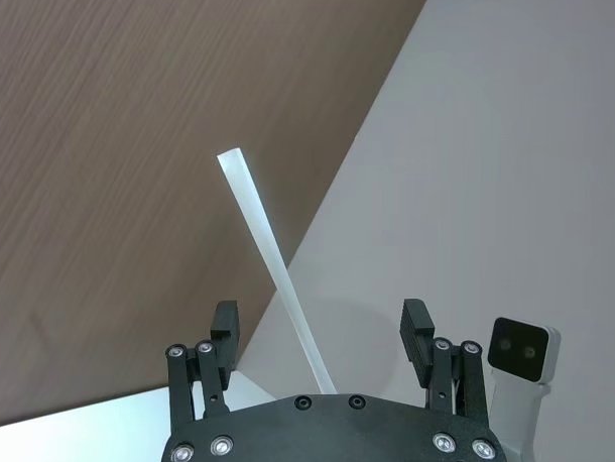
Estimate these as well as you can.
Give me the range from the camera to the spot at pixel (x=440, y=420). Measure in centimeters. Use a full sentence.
Along the camera's viewing axis, the spot at pixel (x=440, y=420) is 12.8 centimeters out.

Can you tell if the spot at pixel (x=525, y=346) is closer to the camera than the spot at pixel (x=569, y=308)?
Yes

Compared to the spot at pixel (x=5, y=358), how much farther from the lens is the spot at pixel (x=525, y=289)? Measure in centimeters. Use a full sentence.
Relative to the camera, the spot at pixel (x=525, y=289) is deeper than the spot at pixel (x=5, y=358) by 25.0 centimeters.

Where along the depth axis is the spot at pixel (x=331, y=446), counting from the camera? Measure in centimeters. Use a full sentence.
The estimated depth of the spot at pixel (x=331, y=446) from the camera is 12.2 centimeters.

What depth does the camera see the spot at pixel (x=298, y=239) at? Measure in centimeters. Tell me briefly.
The spot at pixel (x=298, y=239) sits 80.3 centimeters from the camera.

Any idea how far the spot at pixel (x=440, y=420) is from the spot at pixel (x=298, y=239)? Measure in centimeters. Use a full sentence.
In the real scene, the spot at pixel (x=440, y=420) and the spot at pixel (x=298, y=239) are separated by 68.0 centimeters, point to point.

